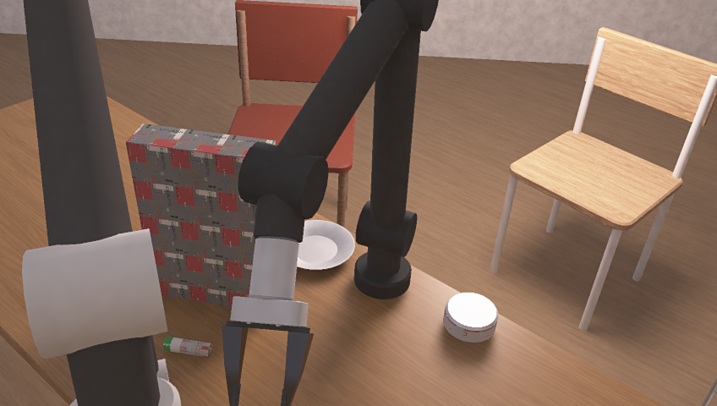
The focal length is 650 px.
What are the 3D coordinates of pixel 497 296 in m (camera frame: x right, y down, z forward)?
(0.497, 0.334, 2.332)

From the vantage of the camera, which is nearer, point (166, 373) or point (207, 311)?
point (166, 373)

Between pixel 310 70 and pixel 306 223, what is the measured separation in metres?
1.245

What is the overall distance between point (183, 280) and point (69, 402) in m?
0.240

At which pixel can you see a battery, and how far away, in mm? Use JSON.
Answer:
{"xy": [188, 347], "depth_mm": 972}

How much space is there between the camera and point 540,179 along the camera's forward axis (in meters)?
2.121

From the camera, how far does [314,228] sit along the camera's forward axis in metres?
1.231

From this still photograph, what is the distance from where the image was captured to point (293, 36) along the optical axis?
2292mm

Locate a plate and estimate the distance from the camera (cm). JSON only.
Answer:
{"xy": [324, 245], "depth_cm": 120.2}

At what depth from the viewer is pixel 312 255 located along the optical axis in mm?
1177

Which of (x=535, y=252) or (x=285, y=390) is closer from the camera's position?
(x=285, y=390)

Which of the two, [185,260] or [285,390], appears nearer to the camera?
[285,390]

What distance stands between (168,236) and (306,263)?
255mm

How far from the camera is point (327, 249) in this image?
119.3 centimetres

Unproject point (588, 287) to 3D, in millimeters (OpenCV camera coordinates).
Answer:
(846, 309, 2395)

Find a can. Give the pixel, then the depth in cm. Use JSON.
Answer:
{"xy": [470, 317], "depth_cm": 102.6}

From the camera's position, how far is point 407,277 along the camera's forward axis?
1.098m

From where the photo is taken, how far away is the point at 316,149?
75.1 cm

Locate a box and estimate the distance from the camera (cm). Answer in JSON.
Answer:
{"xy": [194, 211], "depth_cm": 96.5}

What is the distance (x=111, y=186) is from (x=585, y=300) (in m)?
2.230

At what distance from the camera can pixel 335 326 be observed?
1044mm
